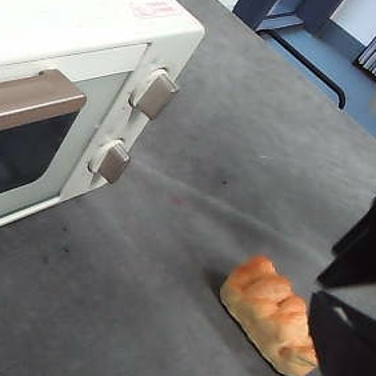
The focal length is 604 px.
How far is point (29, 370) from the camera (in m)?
0.420
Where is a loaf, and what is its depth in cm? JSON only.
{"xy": [272, 313], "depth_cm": 50.9}
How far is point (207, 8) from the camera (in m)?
1.010
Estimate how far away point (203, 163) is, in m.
0.689
